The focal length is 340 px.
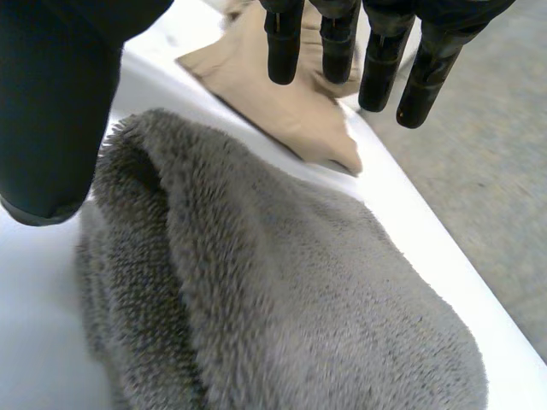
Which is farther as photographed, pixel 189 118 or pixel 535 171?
pixel 535 171

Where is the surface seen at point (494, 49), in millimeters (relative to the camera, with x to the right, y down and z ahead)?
(452, -308, 673)

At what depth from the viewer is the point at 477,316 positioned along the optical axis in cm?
43.5

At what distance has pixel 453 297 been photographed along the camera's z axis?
0.417m

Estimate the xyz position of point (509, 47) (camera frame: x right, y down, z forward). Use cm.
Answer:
(46.8, -30.3, 65.3)

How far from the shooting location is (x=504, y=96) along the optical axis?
25.12 inches

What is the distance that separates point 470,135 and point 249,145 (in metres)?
0.547

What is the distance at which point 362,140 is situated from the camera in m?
0.688

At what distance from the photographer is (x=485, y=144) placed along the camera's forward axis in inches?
25.36

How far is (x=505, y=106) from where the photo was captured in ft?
2.076

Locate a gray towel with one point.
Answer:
(283,291)

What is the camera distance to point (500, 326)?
1.558 ft

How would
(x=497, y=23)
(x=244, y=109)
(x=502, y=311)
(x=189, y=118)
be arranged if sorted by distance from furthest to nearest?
(x=497, y=23) → (x=502, y=311) → (x=244, y=109) → (x=189, y=118)

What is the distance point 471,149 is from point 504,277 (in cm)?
24.9

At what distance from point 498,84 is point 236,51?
1.837 ft

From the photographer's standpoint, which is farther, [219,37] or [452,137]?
[452,137]

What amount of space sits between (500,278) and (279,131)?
488mm

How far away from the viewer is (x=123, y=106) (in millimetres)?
244
